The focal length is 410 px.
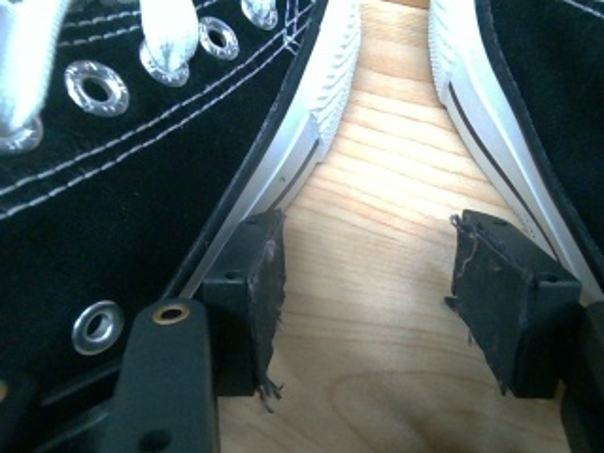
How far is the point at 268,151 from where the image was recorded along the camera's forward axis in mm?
108

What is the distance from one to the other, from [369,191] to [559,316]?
0.068 metres

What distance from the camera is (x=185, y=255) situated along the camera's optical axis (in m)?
0.084

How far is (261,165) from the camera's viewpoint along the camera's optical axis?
0.104 m

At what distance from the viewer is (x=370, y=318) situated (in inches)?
4.12

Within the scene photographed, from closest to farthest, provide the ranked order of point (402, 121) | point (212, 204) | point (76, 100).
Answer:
point (76, 100) < point (212, 204) < point (402, 121)

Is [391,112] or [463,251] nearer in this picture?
[463,251]

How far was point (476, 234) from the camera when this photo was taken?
0.083 m

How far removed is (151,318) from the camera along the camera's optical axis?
0.208 feet

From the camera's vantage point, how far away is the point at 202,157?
91 mm

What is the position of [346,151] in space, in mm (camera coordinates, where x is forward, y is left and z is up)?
(133, -15, 24)

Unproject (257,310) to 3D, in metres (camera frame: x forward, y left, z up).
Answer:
(0.069, 0.007, -0.014)

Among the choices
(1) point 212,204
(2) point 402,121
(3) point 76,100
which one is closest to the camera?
(3) point 76,100

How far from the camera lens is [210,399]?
4.9 centimetres

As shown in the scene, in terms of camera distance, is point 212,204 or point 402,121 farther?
point 402,121

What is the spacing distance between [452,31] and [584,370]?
100 millimetres

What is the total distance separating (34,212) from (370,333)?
0.075 meters

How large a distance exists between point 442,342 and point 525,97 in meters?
0.065

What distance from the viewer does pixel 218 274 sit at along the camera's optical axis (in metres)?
0.068

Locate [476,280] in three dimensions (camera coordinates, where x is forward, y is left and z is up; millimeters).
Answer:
(82, -36, -11)

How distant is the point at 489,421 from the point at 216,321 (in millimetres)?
68

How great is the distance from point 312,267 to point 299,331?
0.018 meters

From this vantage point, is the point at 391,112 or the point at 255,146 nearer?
the point at 255,146
